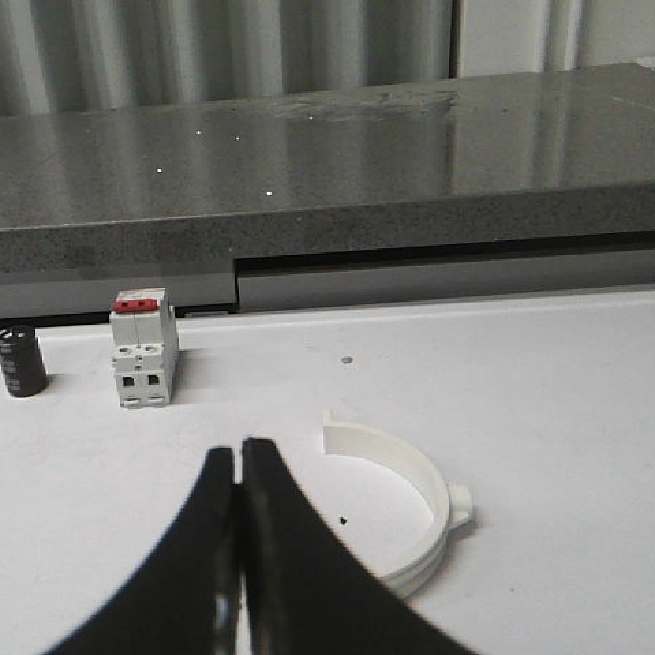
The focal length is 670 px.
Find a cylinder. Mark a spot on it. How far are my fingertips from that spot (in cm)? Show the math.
Where the fingertips would meet: pixel (251, 496), depth ≈ 11.7 cm
Cylinder: pixel (18, 354), depth ≈ 49.0 cm
Forward = object depth − fingertip depth = 49.0 − 11.7 = 37.3 cm
Right of the fingertips ≈ -16.0 cm
Down from the fingertips ≈ -0.1 cm
Distance = √(forward² + right² + down²) = √(37.3² + (-16.0)² + (-0.1)²) = 40.6 cm
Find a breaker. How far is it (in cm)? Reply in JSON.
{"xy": [143, 314], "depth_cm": 46.4}
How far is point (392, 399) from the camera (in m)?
0.46
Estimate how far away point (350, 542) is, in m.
0.35
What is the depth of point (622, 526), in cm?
34.3
